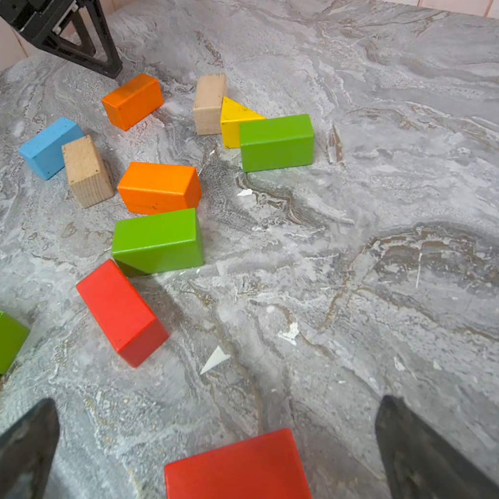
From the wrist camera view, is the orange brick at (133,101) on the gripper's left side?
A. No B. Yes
B
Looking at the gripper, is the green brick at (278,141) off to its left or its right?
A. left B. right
B
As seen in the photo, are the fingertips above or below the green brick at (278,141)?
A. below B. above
A
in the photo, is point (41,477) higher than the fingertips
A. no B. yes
A
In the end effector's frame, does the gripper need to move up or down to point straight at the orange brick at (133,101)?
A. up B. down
A
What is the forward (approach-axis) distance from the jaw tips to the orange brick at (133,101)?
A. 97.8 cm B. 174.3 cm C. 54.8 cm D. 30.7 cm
D
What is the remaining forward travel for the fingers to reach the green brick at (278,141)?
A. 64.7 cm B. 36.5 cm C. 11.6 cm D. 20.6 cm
D
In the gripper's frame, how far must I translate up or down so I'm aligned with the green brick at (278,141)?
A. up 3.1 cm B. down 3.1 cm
A
